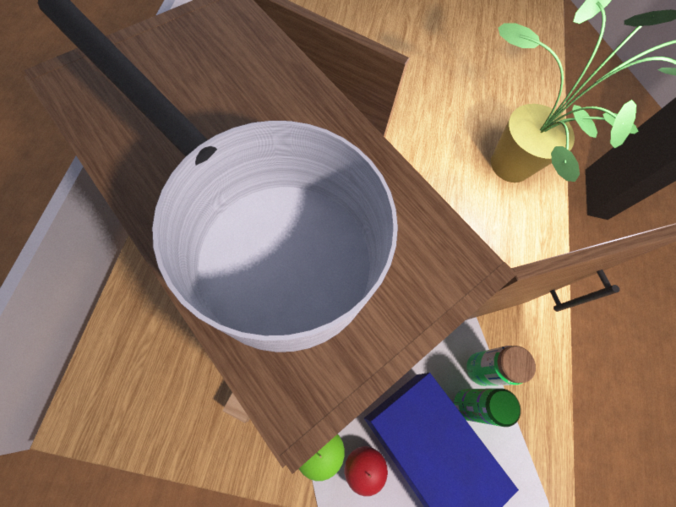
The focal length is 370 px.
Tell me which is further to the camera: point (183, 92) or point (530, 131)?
point (530, 131)

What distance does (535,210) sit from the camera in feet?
2.69

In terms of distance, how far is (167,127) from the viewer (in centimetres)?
27.6

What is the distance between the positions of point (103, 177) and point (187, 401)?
42.4 centimetres

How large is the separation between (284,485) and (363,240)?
1.547 ft

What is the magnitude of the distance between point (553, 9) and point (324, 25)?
38.54 inches

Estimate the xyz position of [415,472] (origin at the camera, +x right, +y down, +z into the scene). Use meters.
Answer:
(0.115, 0.327, 0.548)

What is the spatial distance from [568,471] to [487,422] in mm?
230

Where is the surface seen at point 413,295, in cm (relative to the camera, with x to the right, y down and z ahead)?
(7.1, 3.9, 34.7)

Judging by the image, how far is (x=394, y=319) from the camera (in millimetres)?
337

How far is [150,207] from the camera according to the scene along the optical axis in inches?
14.06

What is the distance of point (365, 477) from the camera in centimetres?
55.4

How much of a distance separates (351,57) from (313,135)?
0.817 ft

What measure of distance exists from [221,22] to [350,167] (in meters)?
0.30

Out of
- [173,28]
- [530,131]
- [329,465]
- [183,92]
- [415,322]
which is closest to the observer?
[415,322]

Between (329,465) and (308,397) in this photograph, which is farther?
(329,465)

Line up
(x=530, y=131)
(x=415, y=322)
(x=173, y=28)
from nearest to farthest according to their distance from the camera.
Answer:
1. (x=415, y=322)
2. (x=173, y=28)
3. (x=530, y=131)

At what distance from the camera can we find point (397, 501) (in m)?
0.60

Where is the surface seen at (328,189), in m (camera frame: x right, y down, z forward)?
(-0.009, -0.062, 0.358)

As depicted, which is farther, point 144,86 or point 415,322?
point 415,322

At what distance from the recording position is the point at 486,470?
557mm

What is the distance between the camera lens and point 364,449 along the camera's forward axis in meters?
0.58

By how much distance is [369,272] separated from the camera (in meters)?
0.34
